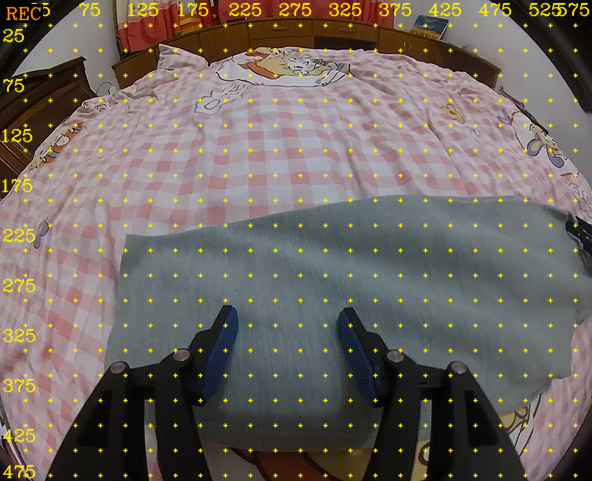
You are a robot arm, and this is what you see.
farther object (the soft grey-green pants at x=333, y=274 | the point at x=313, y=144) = the point at x=313, y=144
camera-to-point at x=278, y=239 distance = 0.151 m
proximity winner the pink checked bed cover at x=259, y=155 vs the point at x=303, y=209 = the point at x=303, y=209
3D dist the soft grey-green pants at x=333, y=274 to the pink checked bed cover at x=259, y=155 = 0.140 m
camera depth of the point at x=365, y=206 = 0.153 m
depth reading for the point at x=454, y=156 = 0.209 m
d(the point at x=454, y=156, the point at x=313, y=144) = 0.186 m
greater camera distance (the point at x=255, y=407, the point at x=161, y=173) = the point at x=161, y=173
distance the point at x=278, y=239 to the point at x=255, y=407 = 0.105 m
